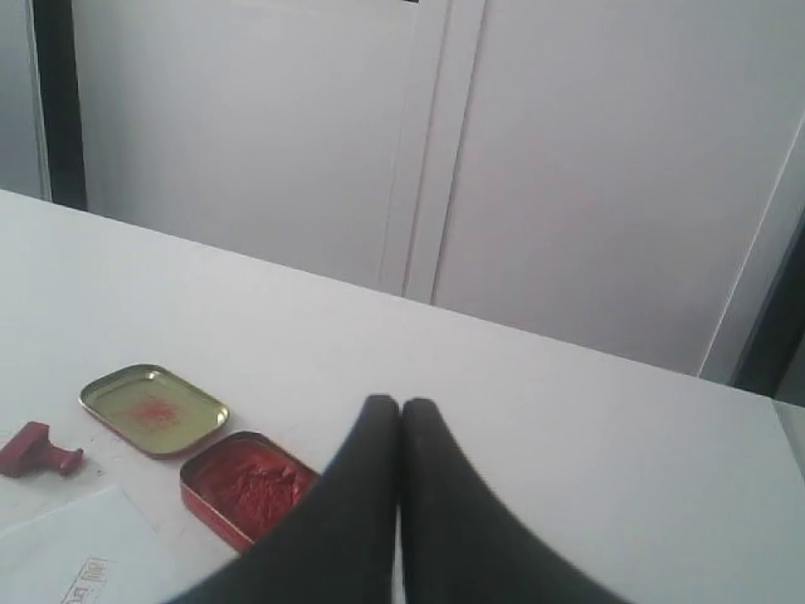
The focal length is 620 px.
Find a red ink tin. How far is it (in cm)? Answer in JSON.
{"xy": [247, 485], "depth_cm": 49.7}
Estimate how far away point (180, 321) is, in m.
0.73
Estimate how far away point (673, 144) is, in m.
0.88
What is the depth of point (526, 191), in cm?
95.8
